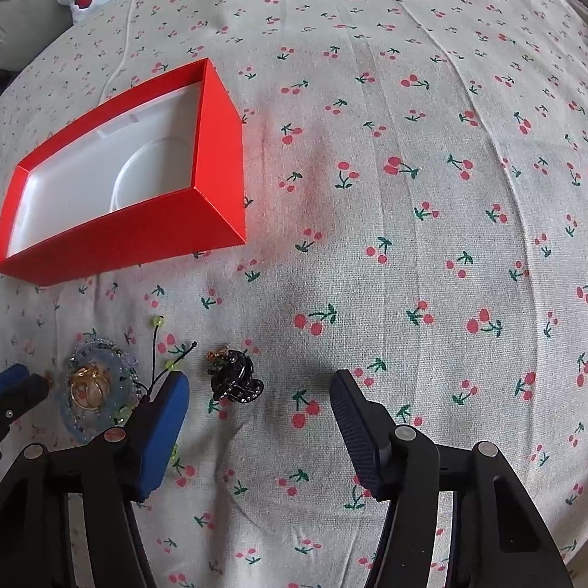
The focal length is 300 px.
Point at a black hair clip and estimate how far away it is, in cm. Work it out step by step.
Position in the image: (234, 376)
Opposite edges: (229, 348), (240, 403)
Span in the image = √((240 − 229)² + (403 − 348)²) = 56 px
Physical span ≈ 2.6 cm
Distance from the camera = focal length × physical span ÷ span in the image = 300 × 2.6 ÷ 56 = 13.9 cm
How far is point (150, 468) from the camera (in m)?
0.068
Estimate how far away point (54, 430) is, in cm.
16.9
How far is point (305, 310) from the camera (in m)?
0.131
